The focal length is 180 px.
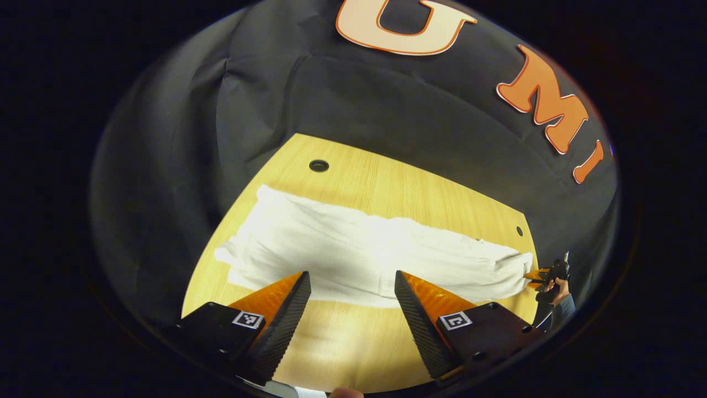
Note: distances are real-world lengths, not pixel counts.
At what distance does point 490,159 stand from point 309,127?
63.8 centimetres

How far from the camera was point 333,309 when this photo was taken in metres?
0.270

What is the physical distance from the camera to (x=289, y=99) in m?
0.443

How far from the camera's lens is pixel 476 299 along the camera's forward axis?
309mm

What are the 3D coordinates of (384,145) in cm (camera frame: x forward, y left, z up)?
(55.6, -10.5, 21.4)

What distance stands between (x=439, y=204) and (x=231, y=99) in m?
0.761

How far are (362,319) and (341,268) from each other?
0.418ft

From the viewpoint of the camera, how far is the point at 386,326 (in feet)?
0.852

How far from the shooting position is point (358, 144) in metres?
0.583

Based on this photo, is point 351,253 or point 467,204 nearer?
point 351,253

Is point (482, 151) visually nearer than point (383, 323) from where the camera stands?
No

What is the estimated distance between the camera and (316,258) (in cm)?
33.5

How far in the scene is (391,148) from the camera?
561 mm

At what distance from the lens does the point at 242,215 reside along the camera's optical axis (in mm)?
359

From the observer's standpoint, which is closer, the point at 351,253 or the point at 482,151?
the point at 351,253

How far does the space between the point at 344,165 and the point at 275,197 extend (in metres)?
0.254

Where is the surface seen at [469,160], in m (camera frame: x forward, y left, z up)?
(0.493, -0.398, 0.161)
